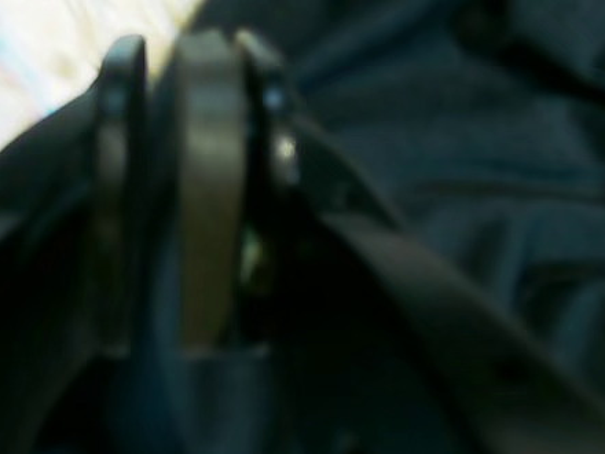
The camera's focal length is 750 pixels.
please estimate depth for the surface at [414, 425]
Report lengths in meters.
0.070 m
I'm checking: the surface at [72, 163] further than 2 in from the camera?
yes
